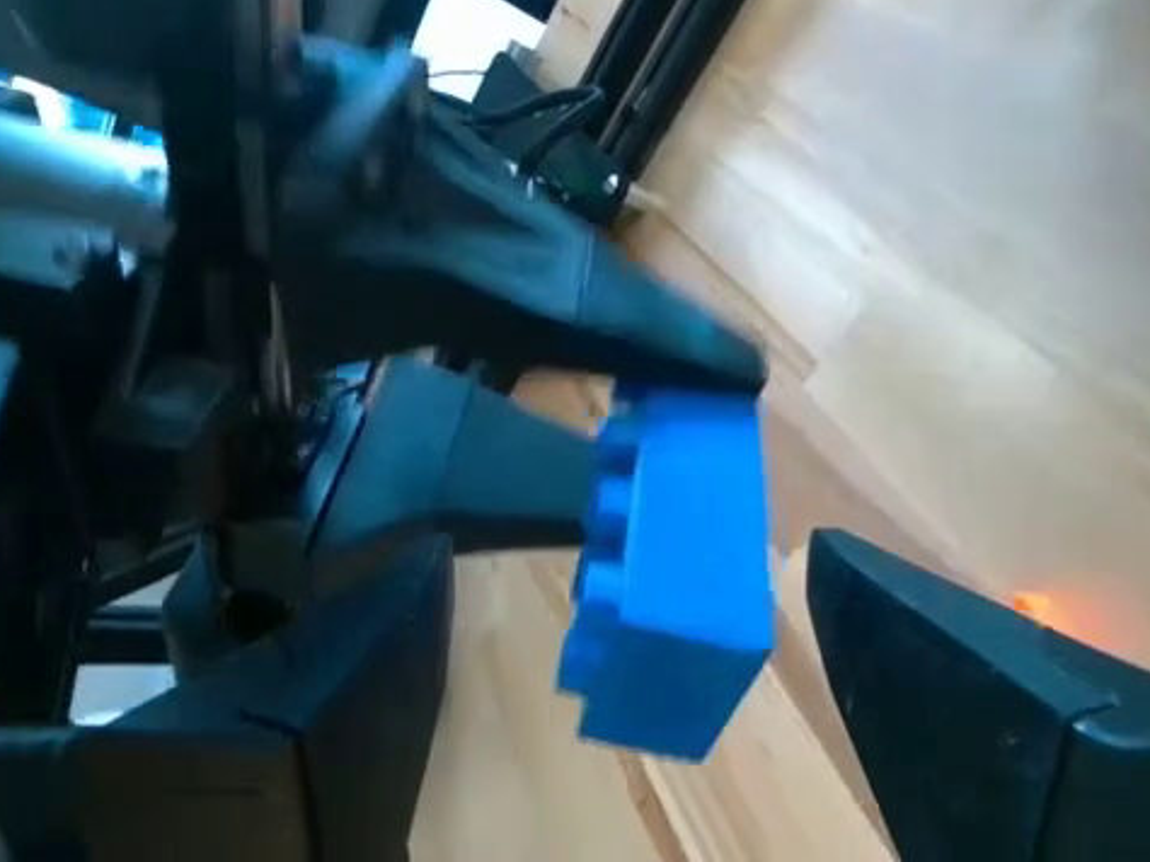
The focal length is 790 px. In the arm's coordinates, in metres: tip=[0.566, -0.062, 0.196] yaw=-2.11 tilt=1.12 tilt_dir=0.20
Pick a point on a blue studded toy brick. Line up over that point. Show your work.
Blue studded toy brick: at (664, 652)
Going straight down, the gripper lands at: (640, 563)
Gap right in the image ~ 0.006 m
Gap up in the image ~ -0.012 m
Image right, in the arm's axes = (cos(yaw), sin(yaw)) = (cos(-2.11), sin(-2.11)) = (-0.513, -0.858)
Image up, in the arm's axes = (-sin(yaw), cos(yaw)) = (0.858, -0.513)
Move = gap right * image right + gap up * image up = 0.006 * (-0.513, -0.858) + (-0.012) * (0.858, -0.513) = (-0.013, 0.001) m
New position = tip + move = (0.566, -0.062) + (-0.013, 0.001) = (0.553, -0.061) m
Distance to move = sqrt((-0.013)**2 + 0.001**2) = 0.013 m
Already lined up (within 0.02 m)? 0.013 < 0.02, so yes
